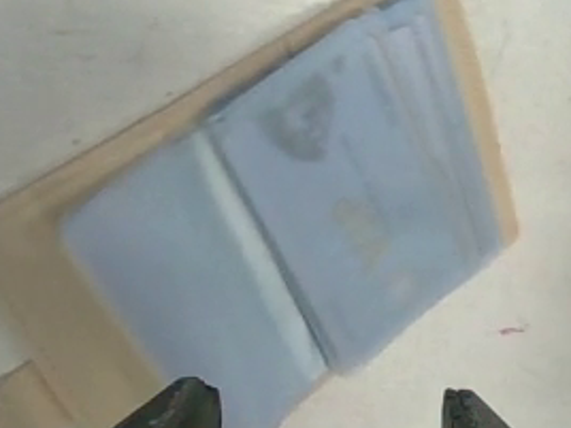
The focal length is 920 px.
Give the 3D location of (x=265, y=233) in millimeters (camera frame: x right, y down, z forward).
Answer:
(-5, 6, 259)

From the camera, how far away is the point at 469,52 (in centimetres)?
28.8

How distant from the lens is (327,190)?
0.264 meters

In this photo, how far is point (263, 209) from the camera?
0.256 metres

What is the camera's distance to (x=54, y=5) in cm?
22.9

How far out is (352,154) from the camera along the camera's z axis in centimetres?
26.6

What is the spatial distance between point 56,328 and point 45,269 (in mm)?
17

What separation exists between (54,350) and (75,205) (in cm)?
3.9

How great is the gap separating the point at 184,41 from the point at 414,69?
6.8 cm

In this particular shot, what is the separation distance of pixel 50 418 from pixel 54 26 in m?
0.102

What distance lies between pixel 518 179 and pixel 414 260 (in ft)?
0.199

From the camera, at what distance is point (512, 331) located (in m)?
0.339

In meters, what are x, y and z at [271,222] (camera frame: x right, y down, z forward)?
(-0.003, 0.003, 0.258)

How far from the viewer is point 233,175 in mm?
249

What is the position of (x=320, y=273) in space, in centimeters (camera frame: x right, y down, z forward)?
(1.1, 1.8, 27.0)

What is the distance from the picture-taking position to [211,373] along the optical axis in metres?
0.265

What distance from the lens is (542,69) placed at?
315 mm
